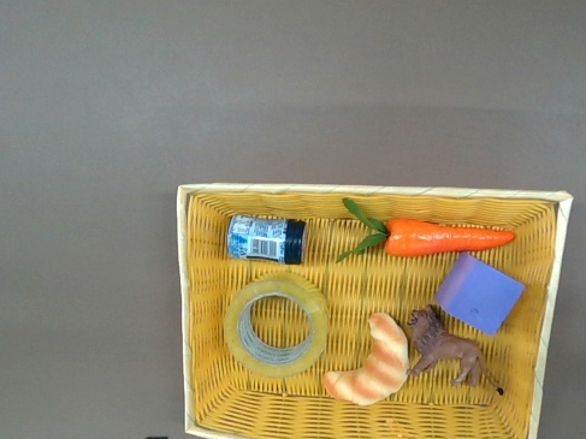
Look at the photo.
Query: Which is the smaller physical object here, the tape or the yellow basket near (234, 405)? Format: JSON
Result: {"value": "tape"}
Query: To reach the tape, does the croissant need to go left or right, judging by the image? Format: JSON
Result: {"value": "left"}
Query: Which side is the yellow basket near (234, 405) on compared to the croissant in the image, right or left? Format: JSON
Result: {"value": "left"}
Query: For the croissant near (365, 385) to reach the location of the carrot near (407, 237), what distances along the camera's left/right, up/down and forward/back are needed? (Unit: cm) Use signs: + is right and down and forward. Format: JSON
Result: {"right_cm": 4.2, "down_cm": -16.4, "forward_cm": -3.8}
